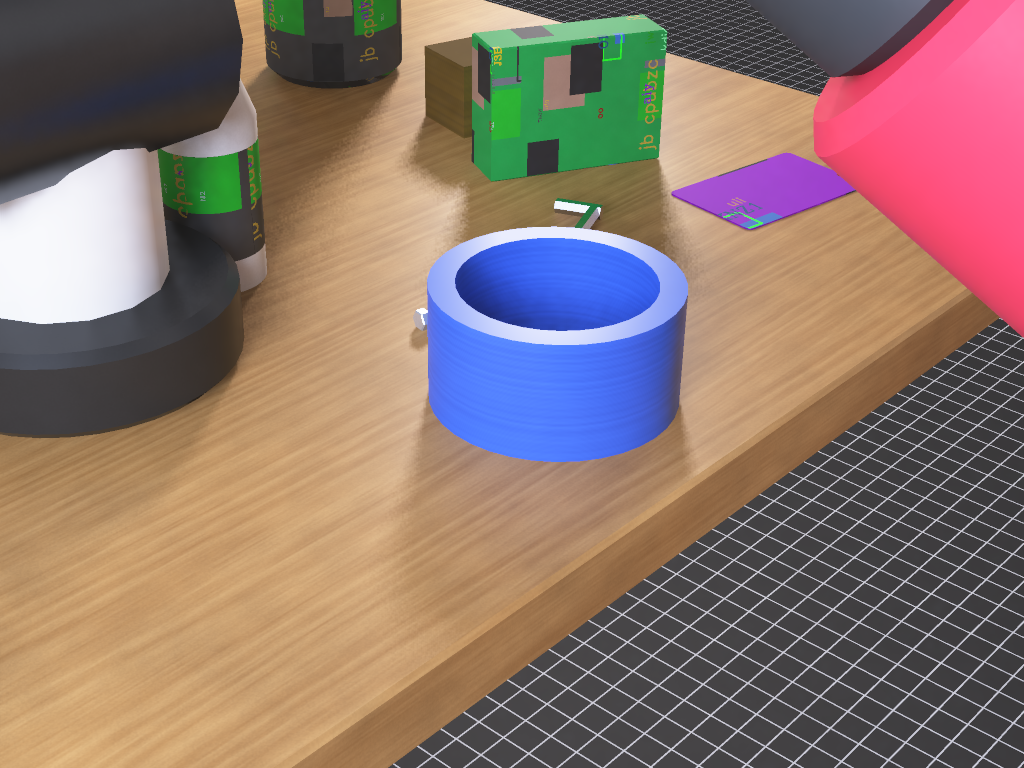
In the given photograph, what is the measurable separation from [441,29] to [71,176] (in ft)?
1.556

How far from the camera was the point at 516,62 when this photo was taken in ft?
2.495

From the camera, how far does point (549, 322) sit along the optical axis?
64.0 centimetres

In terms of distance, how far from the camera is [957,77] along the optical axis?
0.231m

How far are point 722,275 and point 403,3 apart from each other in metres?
0.423

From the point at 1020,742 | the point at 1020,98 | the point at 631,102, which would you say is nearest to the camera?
the point at 1020,98

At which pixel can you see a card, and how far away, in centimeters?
[766,190], 78.2 centimeters

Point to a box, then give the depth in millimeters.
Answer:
(567,96), 780 millimeters

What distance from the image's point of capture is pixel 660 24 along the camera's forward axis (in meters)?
2.937

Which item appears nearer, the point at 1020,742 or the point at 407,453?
the point at 407,453

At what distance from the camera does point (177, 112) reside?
22.39 inches

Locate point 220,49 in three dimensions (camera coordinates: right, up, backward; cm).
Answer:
(-10.4, 11.9, -56.8)

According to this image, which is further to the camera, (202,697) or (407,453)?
(407,453)

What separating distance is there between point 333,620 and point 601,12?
2627 mm

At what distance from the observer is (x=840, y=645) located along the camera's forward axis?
141.6 centimetres

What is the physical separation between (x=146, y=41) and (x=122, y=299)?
0.099 m

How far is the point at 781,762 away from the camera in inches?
50.74

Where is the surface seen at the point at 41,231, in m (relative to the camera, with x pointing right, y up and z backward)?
(-0.167, 0.054, -0.563)

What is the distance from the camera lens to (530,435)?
0.567 meters
